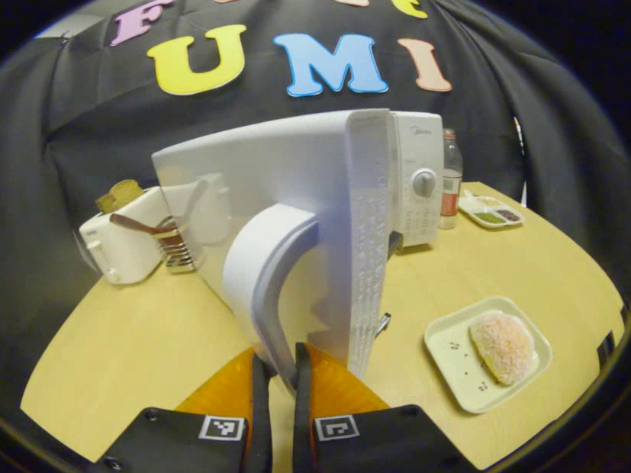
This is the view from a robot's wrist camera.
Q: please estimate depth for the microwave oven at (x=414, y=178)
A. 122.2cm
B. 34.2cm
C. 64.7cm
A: B
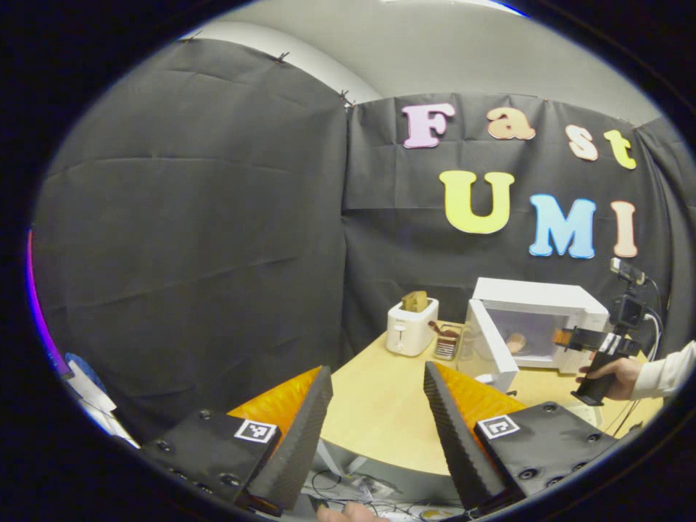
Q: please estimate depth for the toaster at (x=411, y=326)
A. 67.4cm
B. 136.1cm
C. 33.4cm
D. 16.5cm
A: A
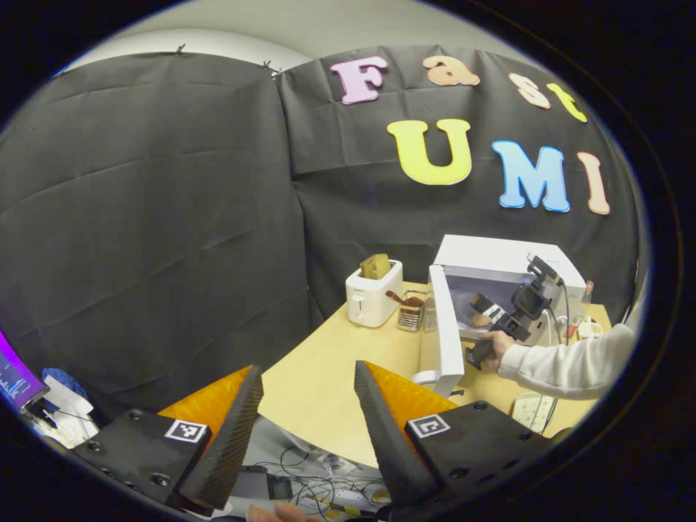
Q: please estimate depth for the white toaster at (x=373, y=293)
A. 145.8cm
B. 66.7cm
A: B
